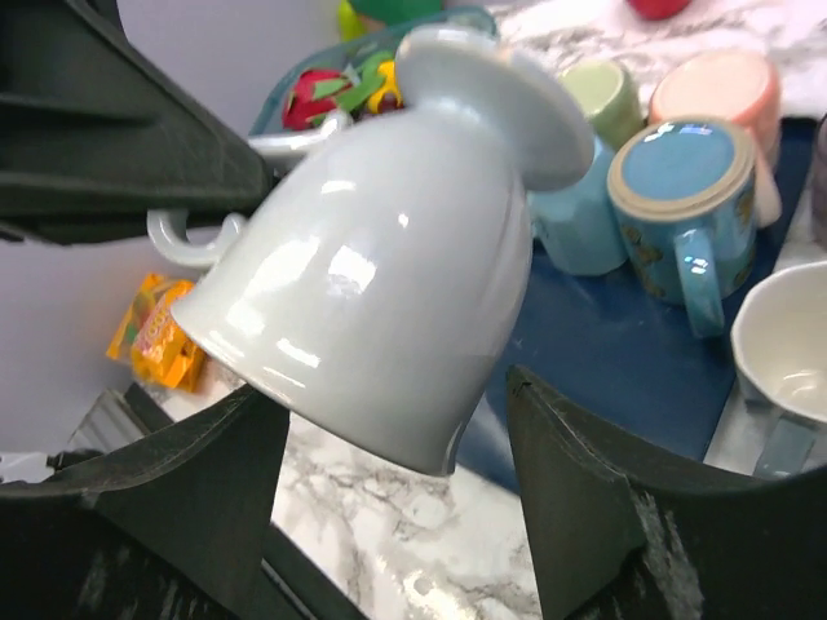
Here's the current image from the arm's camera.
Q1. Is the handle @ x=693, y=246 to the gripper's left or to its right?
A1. Right

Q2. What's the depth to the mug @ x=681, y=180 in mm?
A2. 306 mm

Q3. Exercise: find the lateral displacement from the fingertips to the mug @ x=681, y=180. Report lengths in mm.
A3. Right: 168 mm

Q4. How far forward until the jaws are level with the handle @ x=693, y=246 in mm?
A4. 143 mm

